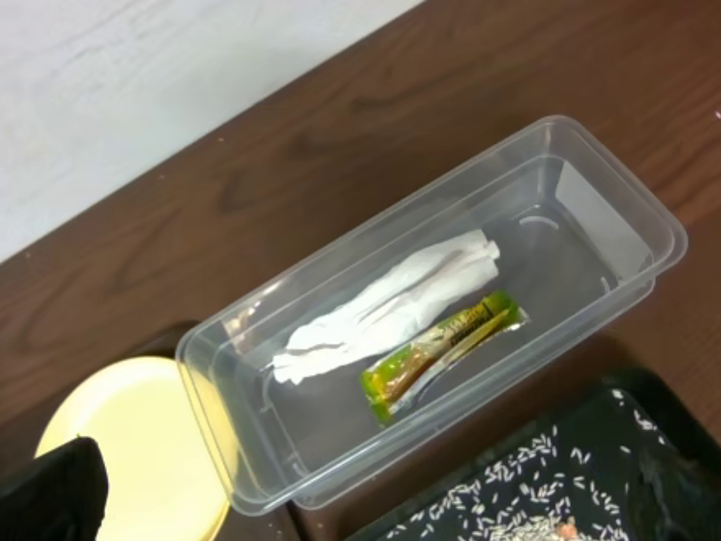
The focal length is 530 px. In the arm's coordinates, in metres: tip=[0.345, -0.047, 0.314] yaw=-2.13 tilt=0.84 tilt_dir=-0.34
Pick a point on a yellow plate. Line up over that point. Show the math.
Yellow plate: at (126, 409)
Spot straight below the gripper: (466, 506)
Error right in the image ≈ -0.290 m
Error up in the image ≈ 0.077 m
Image right, in the arm's axes = (cos(yaw), sin(yaw)) = (cos(-2.13), sin(-2.13)) = (-0.531, -0.848)
Image up, in the arm's axes = (-sin(yaw), cos(yaw)) = (0.848, -0.531)
Move = error right * image right + error up * image up = -0.290 * (-0.531, -0.848) + 0.077 * (0.848, -0.531) = (0.219, 0.205) m
Goal = tip + move = (0.345, -0.047) + (0.219, 0.205) = (0.564, 0.158) m
Length of the move = sqrt(0.219^2 + 0.205^2) = 0.300 m
Lined up already (within 0.02 m)? 0.300 >= 0.02, so no
